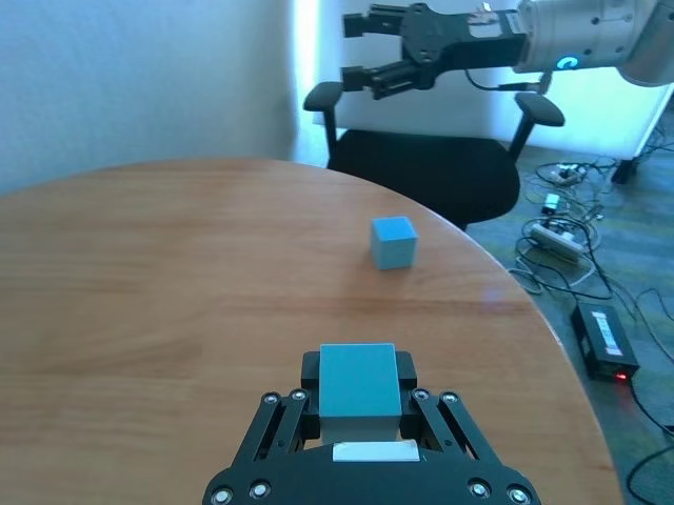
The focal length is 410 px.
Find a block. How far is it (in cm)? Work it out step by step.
Position in the image: (392, 236)
Edges: (393, 217), (393, 267)
Size in the image = 267 − 217 = 50 px
Real size ≈ 4.1 cm
Distance from the camera = focal length × real size ÷ size in the image = 410 × 4.1 ÷ 50 = 33.6 cm
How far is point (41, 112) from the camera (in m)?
0.50
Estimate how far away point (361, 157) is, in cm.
121.9
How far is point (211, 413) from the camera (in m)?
0.24
